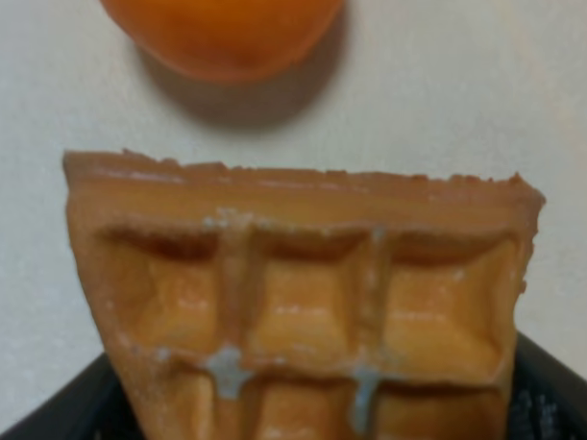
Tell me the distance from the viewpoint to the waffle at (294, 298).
The waffle at (294, 298) is at a depth of 8.2 cm.
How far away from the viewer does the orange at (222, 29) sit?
From the viewpoint of this photo, the orange at (222, 29) is 14.4 cm away.
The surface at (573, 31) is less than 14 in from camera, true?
Yes
